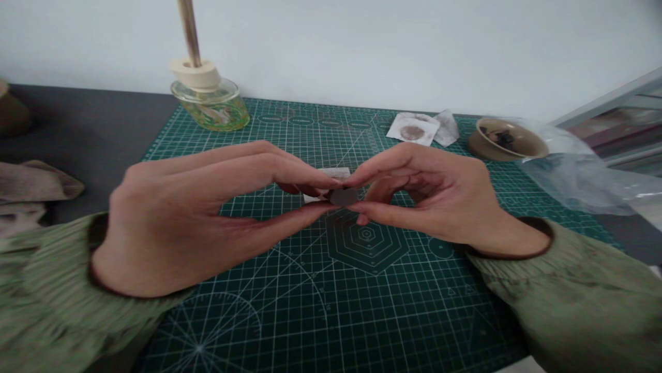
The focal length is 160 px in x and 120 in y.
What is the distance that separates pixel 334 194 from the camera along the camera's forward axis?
111 millimetres

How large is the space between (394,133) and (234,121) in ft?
0.793

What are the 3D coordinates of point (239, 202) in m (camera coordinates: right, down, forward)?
(-0.061, 0.014, 0.111)

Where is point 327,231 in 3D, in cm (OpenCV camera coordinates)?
(-0.1, 6.2, 16.9)

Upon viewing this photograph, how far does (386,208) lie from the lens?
116mm

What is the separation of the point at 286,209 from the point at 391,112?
32.8 centimetres

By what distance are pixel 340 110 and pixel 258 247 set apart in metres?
0.314

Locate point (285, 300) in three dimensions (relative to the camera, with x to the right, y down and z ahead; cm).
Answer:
(-3.5, 12.4, 13.3)

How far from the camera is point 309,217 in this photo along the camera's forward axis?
4.28 inches

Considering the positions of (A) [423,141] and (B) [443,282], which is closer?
(B) [443,282]

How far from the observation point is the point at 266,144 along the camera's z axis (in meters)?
0.090

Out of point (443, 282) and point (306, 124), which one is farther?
point (306, 124)

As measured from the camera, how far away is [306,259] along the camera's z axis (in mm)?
152

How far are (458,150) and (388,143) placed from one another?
12.8 cm

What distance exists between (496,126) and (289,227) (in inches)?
14.93

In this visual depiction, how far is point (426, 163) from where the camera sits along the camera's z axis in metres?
0.101

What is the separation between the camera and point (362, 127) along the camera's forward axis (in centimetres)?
27.5

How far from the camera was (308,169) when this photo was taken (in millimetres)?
88

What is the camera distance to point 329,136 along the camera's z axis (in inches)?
9.88

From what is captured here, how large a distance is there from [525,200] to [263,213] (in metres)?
0.351
